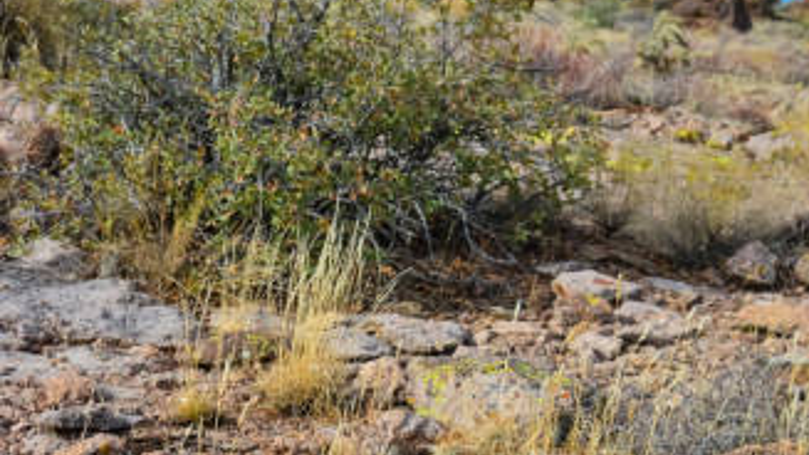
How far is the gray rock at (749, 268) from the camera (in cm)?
739.5
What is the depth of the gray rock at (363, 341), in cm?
529.3
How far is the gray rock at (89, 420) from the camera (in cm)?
443.0
